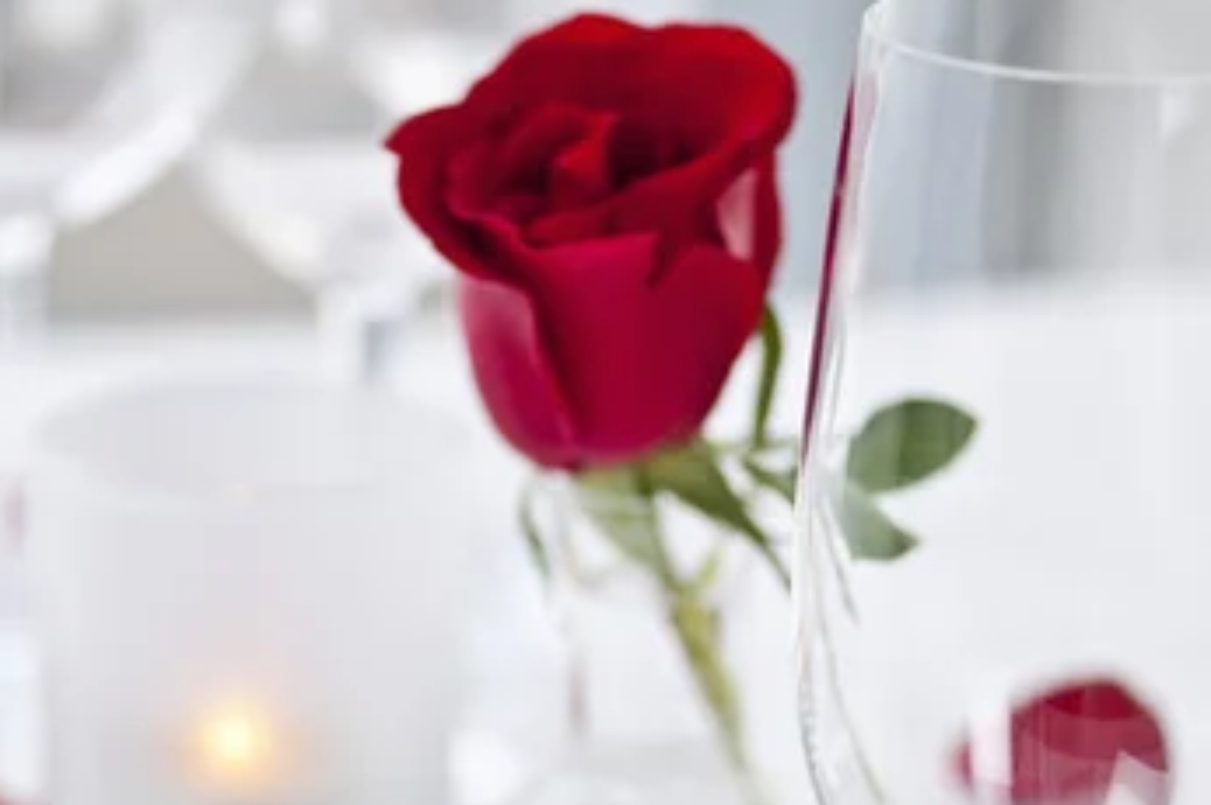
Does the red rose seen at column 607, row 225 stretch wider than 7.2 cm? (yes/no)
no
